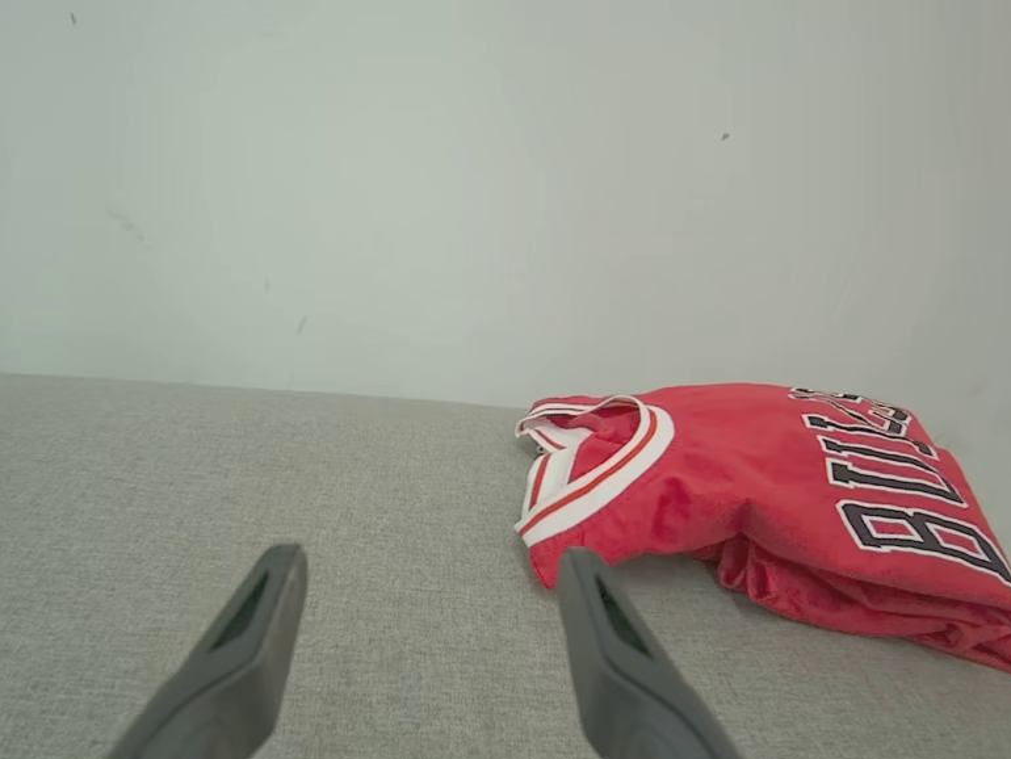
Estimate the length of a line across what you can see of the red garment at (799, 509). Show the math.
Actual size ≈ 19.0 cm
Opposite edges: (537, 460), (999, 547)
Size in pixels = √((999 - 537)² + (547 - 460)²) = 470 px
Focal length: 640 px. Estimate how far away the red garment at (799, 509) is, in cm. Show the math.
Distance = focal length · actual size / size in pixels = 640 · 19.0 / 470 = 25.9 cm
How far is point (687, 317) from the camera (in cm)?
62.2
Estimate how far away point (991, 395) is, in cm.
66.9
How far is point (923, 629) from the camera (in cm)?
26.1
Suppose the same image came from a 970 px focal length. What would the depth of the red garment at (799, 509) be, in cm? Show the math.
Distance = focal length · actual size / size in pixels = 970 · 19.0 / 470 = 39.2 cm
